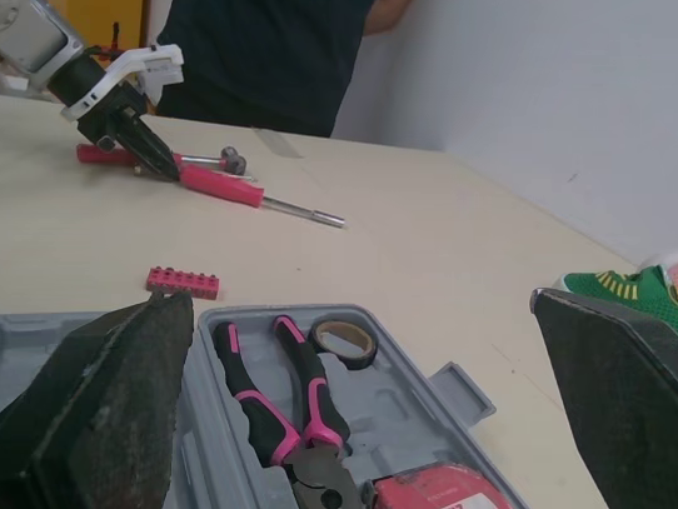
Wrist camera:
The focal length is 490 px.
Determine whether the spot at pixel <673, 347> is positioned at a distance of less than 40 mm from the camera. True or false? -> false
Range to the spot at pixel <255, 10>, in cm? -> The spot at pixel <255, 10> sits about 85.0 cm away.
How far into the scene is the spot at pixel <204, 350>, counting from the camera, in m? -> Maybe 0.265 m.
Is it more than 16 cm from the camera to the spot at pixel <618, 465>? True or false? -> false
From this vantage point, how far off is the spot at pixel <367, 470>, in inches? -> I'd estimate 9.0 in.
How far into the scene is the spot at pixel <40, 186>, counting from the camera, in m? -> That's 0.412 m.
